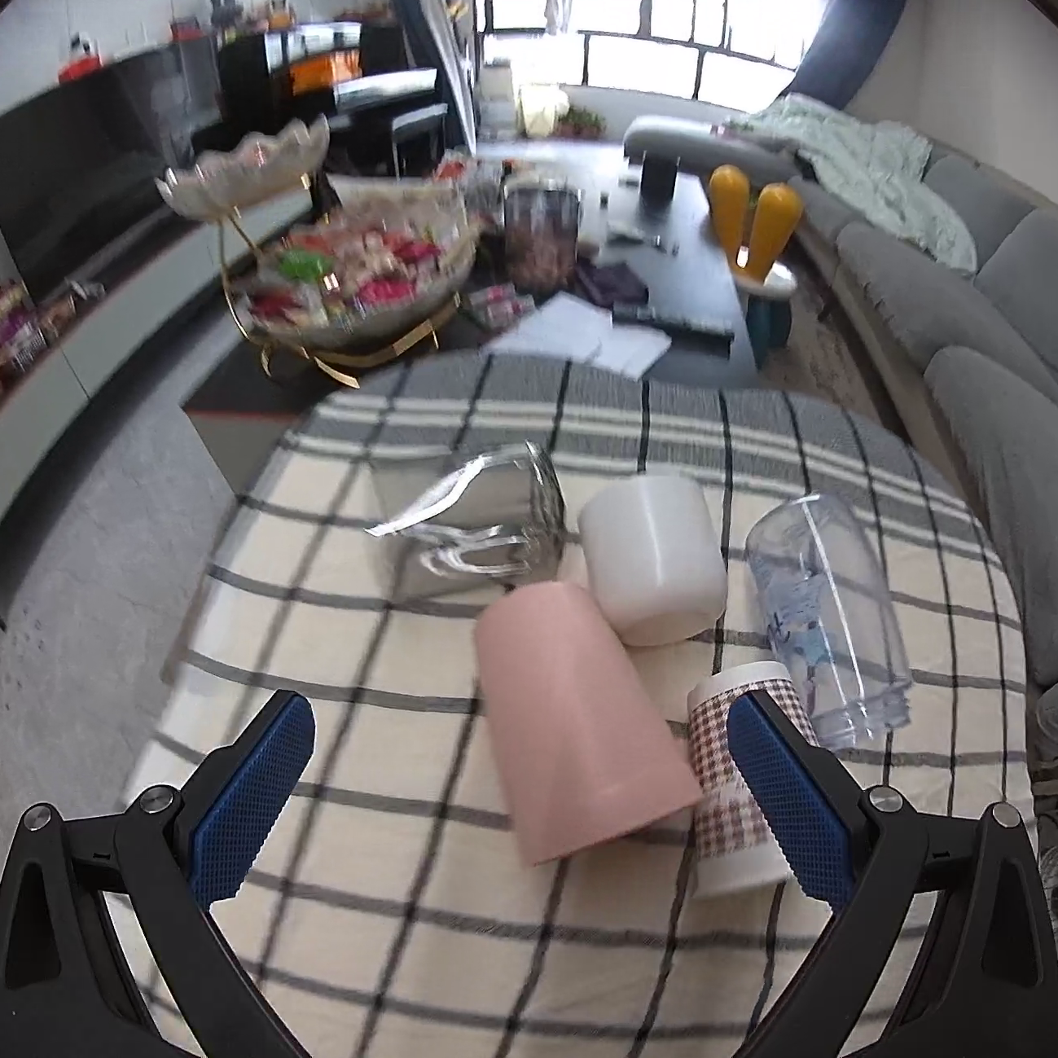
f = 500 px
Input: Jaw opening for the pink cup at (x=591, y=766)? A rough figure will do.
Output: The pink cup at (x=591, y=766): about 63 millimeters.
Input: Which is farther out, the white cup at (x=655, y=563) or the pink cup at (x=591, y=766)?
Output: It would be the white cup.
